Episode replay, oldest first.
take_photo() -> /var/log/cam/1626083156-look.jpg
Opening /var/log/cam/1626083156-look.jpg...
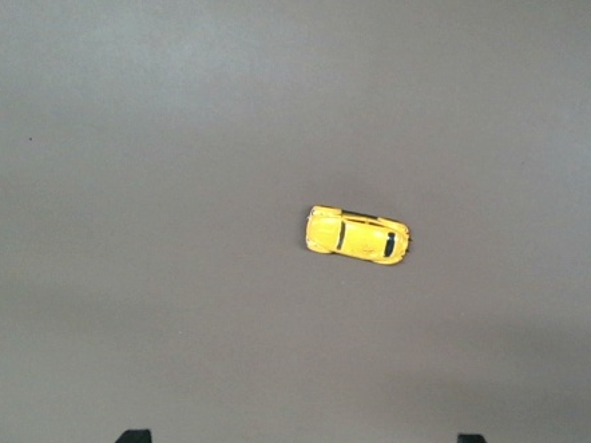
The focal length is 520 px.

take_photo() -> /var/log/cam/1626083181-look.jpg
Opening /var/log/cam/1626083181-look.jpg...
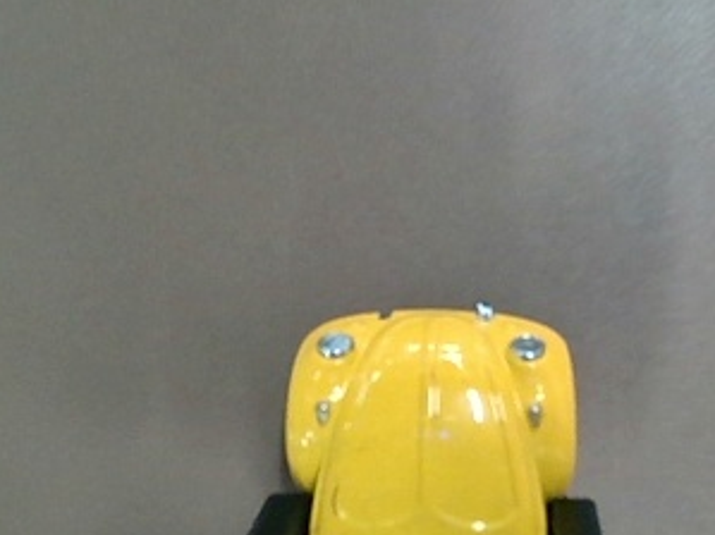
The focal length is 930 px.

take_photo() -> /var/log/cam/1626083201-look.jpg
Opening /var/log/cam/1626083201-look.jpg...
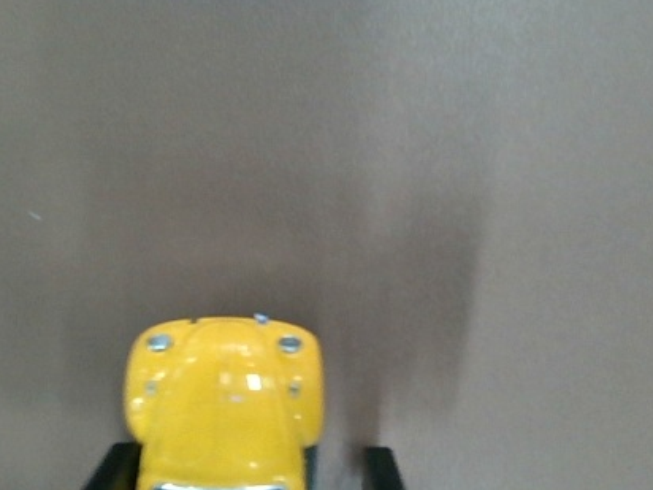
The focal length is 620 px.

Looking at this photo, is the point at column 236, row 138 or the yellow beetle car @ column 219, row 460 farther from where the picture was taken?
I think the point at column 236, row 138.
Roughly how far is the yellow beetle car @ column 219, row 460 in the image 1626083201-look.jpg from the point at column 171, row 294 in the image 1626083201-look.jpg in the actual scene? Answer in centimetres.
That's roughly 5.1 centimeters.
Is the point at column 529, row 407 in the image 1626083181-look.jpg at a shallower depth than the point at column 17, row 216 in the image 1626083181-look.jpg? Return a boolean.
true
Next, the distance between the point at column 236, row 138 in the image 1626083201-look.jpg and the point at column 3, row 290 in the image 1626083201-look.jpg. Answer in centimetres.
About 7.3 centimeters.
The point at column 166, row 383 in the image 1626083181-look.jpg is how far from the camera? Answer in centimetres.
Close to 18.0 centimeters.
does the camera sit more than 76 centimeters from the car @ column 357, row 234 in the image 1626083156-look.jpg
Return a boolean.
false
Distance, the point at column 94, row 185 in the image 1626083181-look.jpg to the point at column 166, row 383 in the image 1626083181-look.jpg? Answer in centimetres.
approx 4.0 centimeters
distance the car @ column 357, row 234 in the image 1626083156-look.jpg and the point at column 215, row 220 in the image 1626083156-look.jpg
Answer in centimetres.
It's about 15.8 centimeters.
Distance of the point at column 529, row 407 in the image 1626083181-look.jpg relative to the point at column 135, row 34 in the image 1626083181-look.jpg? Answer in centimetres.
I'd say 10.2 centimeters.
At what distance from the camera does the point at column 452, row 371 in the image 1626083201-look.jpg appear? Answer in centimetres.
Somewhere near 16.0 centimeters.
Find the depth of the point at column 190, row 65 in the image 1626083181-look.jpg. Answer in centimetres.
Maybe 18.0 centimeters.
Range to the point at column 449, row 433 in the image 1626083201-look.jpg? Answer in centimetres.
16.1 centimeters or so.
